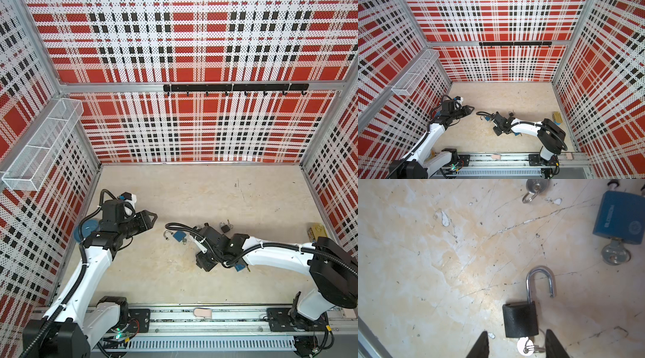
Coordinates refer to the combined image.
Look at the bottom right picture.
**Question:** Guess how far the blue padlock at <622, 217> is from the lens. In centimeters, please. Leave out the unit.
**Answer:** 10.3

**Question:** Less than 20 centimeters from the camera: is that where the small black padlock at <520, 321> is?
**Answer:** Yes.

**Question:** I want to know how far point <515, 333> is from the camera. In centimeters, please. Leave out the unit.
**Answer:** 13.2

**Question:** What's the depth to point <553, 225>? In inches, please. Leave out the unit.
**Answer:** 5.1

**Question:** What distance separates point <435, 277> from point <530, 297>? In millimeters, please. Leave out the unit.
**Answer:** 105

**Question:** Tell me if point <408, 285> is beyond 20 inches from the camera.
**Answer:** No.

